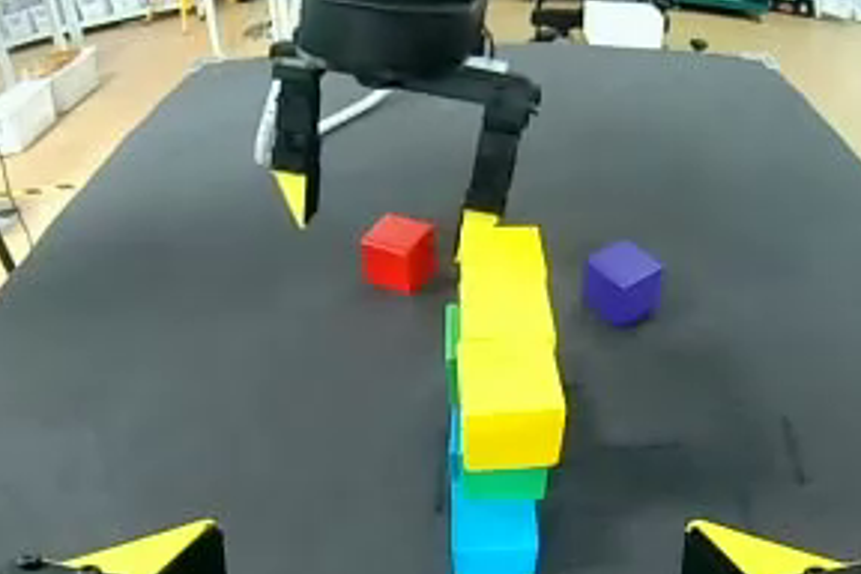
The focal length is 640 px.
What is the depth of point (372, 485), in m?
0.260
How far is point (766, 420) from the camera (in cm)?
28.0
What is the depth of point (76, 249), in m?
0.394
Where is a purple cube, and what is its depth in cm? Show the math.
Pixel: (620, 273)
Opposite edges: (623, 243), (623, 324)
Size in pixels = 324 - 243 = 81 px
Real size ~ 4.4 cm
Distance = focal length * real size / size in pixels = 640 * 4.4 / 81 = 34.8 cm
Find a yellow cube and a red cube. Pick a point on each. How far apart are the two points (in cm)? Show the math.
Yellow cube: pixel (506, 378), depth ~ 18.9 cm
Red cube: pixel (402, 243), depth ~ 34.1 cm
Offset across the image ~ 7.5 cm
Depth offset = 34.1 - 18.9 = 15.2 cm
Distance = sqrt(offset across the image**2 + depth offset**2) = sqrt(7.5**2 + 15.2**2) = 16.9 cm
